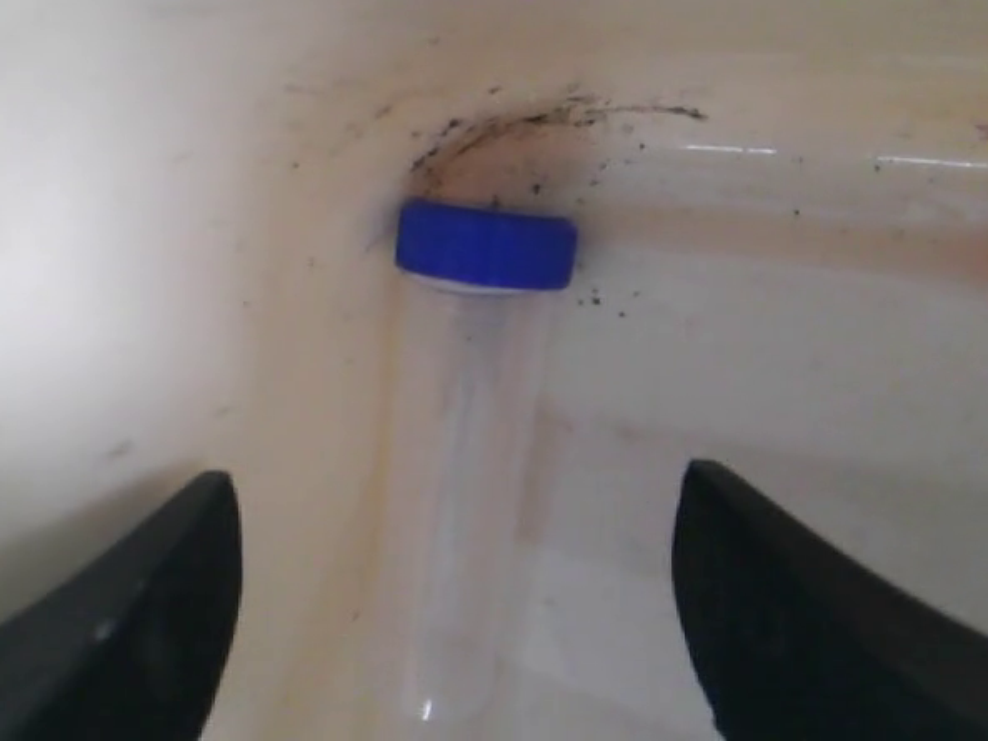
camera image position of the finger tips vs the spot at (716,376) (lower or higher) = lower
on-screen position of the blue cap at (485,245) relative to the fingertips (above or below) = above
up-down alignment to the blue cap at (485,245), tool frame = up: 3 cm
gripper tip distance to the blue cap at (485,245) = 5 cm
